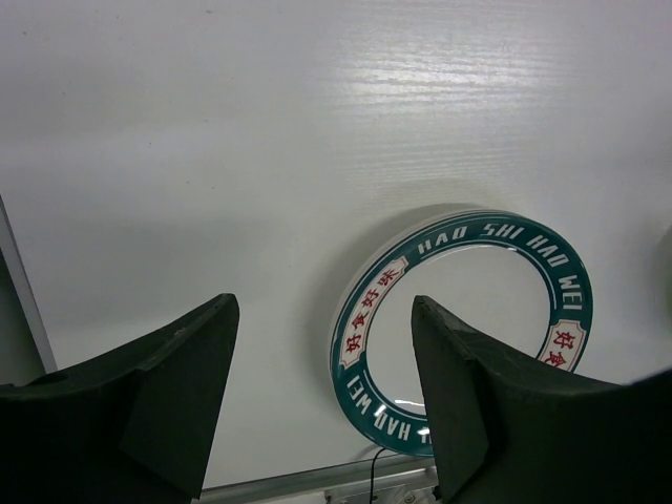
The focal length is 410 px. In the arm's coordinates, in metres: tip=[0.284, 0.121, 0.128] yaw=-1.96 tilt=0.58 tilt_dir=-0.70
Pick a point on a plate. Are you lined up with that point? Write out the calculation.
Plate: at (496, 267)
Where the gripper would land: (293, 223)
Error right in the image ≈ 0.141 m
Error up in the image ≈ -0.037 m
Image right, in the arm's axes = (cos(yaw), sin(yaw)) = (cos(-1.96), sin(-1.96)) = (-0.379, -0.925)
Image up, in the arm's axes = (-sin(yaw), cos(yaw)) = (0.925, -0.379)
Move = error right × image right + error up × image up = 0.141 × (-0.379, -0.925) + (-0.037) × (0.925, -0.379) = (-0.088, -0.116) m
New position = tip + move = (0.284, 0.121) + (-0.088, -0.116) = (0.196, 0.005) m
Distance to move = √((-0.088)² + (-0.116)²) = 0.146 m
Lined up (within 0.02 m)? 0.146 ≥ 0.02, so no
